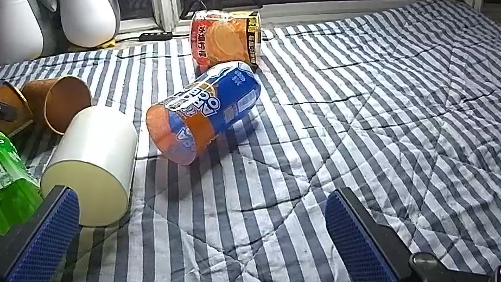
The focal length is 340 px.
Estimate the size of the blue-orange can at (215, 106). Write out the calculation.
True span ≈ 13.4 cm
Edges: (155, 144), (257, 80)
Span in the image = √((257 − 155)² + (144 − 80)²) = 120 px
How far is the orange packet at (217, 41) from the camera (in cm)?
49.8
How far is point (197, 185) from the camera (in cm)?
30.5
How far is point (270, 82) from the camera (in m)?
0.460
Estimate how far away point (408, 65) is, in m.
0.457
